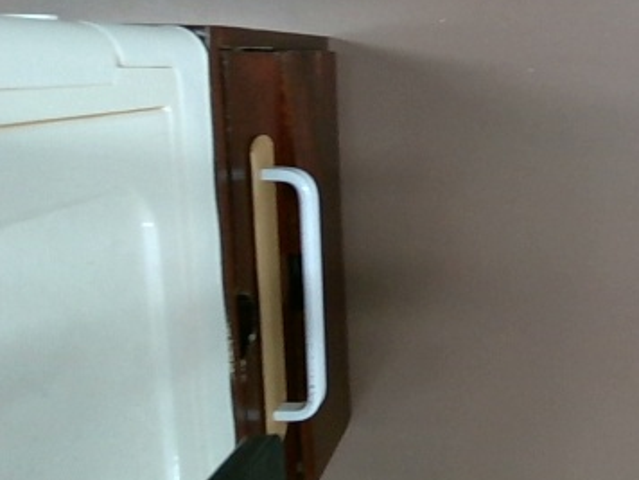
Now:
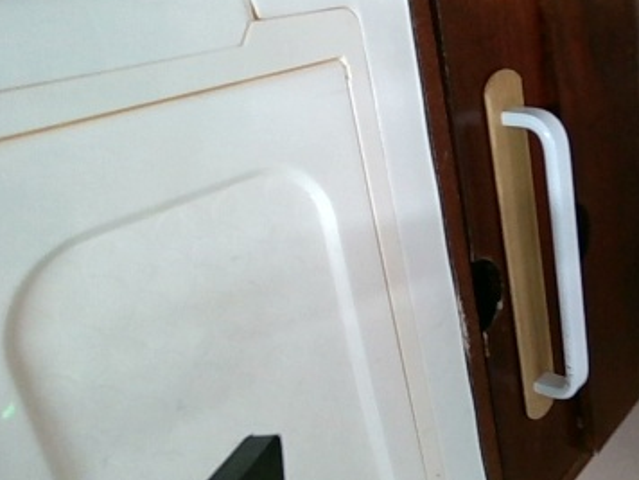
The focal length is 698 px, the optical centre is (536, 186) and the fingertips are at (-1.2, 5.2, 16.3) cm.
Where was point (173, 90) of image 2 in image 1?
[66, 112]
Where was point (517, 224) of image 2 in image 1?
[267, 266]
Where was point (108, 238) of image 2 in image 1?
[17, 228]
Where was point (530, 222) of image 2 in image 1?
[274, 265]
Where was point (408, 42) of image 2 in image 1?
[206, 102]
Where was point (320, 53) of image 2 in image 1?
[154, 100]
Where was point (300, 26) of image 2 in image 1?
[144, 76]
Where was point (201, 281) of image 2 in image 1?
[68, 279]
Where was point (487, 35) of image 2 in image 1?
[252, 106]
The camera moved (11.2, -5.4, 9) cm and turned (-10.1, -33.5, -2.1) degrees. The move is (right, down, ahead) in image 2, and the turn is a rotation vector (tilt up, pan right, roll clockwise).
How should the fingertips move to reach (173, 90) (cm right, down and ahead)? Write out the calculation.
Same point in image 1: (66, 112)
Lens distortion: small
With the camera's turn undone = (66, 112) rotated by (10.1, 33.5, 2.1) degrees = (529, -3)
Parallax in x = 529 − 173 = 356 px
Pixels from centre = 529 − 536 = -7 px
Depth = (focal length × move right − pixels from centre × move ahead) ÷ parallax = (698 × 11.2 − (-7) × 9) ÷ 356 = (7817.6 − (-63)) ÷ 356 = 7880.6 ÷ 356 = 22.1 cm
Right of the camera = (x − centre x) × depth ÷ focal length = (173 − 536) × 22.1 ÷ 698 = -11.5 cm
Down from the camera = (y − centre y) × depth ÷ focal length = (90 − 186) × 22.1 ÷ 698 = -3.0 cm
Offset = (right, down, depth) − fingertips = (-11.5, -3.0, 22.1) − (-1.2, 5.2, 16.3) = (-10.3, -8.2, 5.8) cm
Between the fingers? no
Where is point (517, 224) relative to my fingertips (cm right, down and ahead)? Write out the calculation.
Same point in image 1: (267, 266)
Lens distortion: small
With the camera's turn undone = (267, 266) rotated by (10.1, 33.5, 2.1) degrees = (691, 136)
Parallax in x = 691 − 517 = 174 px
Pixels from centre = 691 − 536 = 155 px
Depth = (focal length × move right − pixels from centre × move ahead) ÷ parallax = (698 × 11.2 − 155 × 9) ÷ 174 = (7817.6 − 1395) ÷ 174 = 6422.6 ÷ 174 = 36.9 cm
Right of the camera = (x − centre x) × depth ÷ focal length = (517 − 536) × 36.9 ÷ 698 = -1.0 cm
Down from the camera = (y − centre y) × depth ÷ focal length = (224 − 186) × 36.9 ÷ 698 = 2.0 cm
Offset = (right, down, depth) − fingertips = (-1.0, 2.0, 36.9) − (-1.2, 5.2, 16.3) = (0.2, -3.2, 20.6) cm
Between the fingers? no
